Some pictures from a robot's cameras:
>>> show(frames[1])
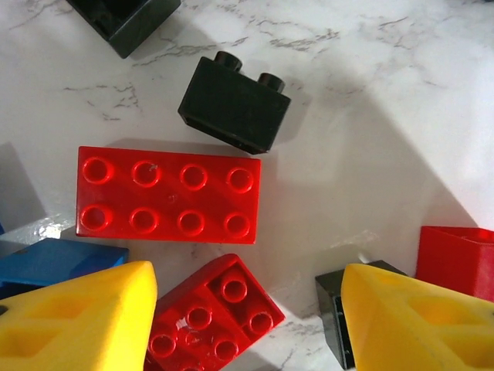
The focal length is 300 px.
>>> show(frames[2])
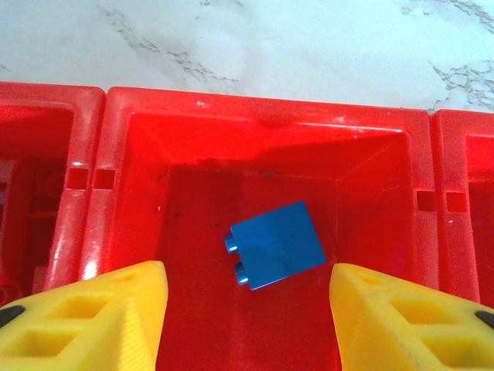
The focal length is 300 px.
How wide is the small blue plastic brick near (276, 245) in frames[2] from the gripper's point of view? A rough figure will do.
About 4 cm
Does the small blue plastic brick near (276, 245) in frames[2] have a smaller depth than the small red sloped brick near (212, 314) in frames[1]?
No
